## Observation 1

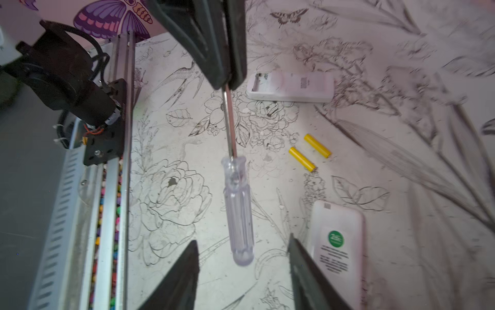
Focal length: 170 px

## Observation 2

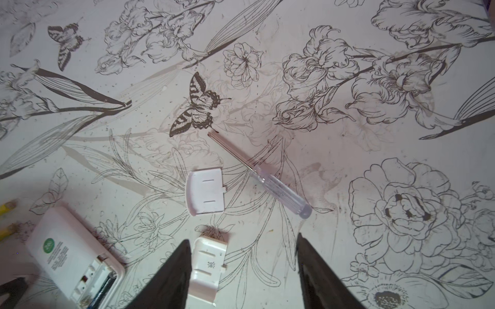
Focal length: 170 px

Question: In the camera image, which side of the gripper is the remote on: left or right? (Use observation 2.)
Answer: left

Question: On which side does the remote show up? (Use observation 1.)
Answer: right

